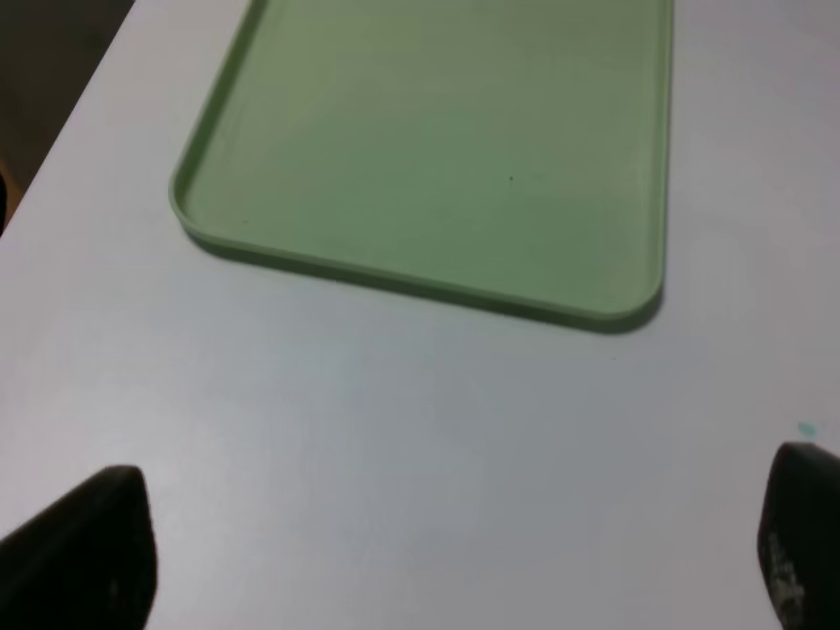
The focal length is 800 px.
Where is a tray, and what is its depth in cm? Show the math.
Pixel: (435, 158)
Edges: (186, 150), (665, 166)
Span in pixels = sqrt((665 - 186)**2 + (166 - 150)**2) = 479 px
Physical span ~ 27.4 cm
Distance from the camera = focal length * physical span / span in pixels = 800 * 27.4 / 479 = 45.8 cm
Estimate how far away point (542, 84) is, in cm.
50.0
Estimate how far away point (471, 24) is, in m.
0.525
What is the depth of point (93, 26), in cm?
72.9
